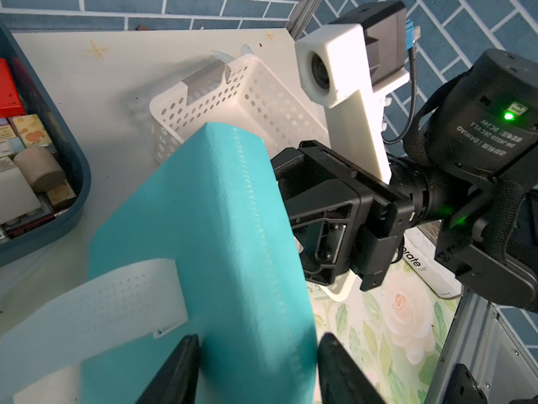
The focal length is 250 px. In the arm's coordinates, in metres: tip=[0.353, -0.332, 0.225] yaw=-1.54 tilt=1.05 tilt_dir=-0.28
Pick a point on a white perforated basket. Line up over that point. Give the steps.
White perforated basket: at (235, 93)
Where the gripper would land: (258, 338)
Gap right in the picture: about 0.054 m, after correcting for the viewing angle (in raw pixels, the point is left of the landing spot)
Gap up in the picture: about 0.348 m
Picture right, in the arm's axes = (cos(yaw), sin(yaw)) = (cos(-1.54), sin(-1.54)) = (0.031, -1.000)
Picture up, in the arm's axes = (-sin(yaw), cos(yaw)) = (1.000, 0.031)
Move = gap right * picture right + gap up * picture up = 0.054 * (0.031, -1.000) + 0.348 * (1.000, 0.031) = (0.350, -0.043) m
New position = tip + move = (0.353, -0.332) + (0.350, -0.043) = (0.703, -0.375) m
Length of the move = sqrt(0.350^2 + (-0.043)^2) = 0.353 m
Lined up before the move (within 0.02 m)? 0.353 >= 0.02, so no
